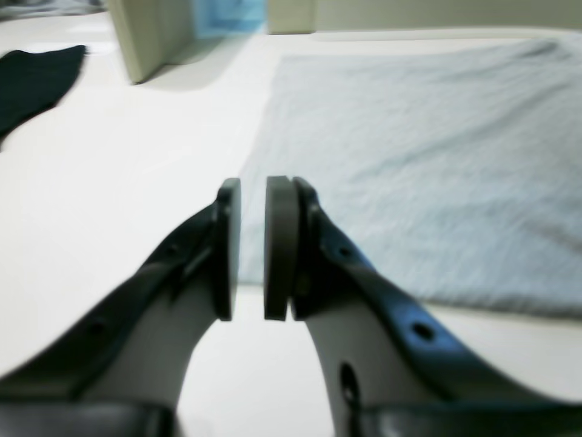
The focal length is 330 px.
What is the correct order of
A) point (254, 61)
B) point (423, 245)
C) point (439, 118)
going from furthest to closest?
point (254, 61)
point (439, 118)
point (423, 245)

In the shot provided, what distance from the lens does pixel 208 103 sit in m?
0.44

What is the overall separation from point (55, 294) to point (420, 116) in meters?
0.41

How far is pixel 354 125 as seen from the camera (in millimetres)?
390

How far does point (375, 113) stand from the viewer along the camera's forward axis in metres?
0.41

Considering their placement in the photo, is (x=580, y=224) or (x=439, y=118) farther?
(x=439, y=118)

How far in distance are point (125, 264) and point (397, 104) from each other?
363 millimetres

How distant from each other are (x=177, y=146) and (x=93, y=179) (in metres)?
0.09

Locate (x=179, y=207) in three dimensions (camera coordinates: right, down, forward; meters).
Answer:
(-0.101, -0.010, 0.292)

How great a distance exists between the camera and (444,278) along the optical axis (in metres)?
0.24

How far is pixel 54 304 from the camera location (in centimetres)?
22.1

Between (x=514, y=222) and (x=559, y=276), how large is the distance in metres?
0.05

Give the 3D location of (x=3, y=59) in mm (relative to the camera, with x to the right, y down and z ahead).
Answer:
(-528, -293, 563)

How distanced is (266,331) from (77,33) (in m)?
0.79

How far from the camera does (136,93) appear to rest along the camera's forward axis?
0.47m

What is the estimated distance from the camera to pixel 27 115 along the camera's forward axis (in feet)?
1.34

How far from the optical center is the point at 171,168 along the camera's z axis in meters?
0.34

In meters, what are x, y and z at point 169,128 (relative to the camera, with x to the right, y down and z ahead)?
(-0.149, -0.110, 0.393)

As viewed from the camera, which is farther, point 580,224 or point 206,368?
point 580,224

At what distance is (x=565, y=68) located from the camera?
491 millimetres

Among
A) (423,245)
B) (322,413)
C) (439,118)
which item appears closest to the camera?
(322,413)

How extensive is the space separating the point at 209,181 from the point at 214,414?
8.00 inches

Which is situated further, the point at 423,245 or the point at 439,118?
the point at 439,118
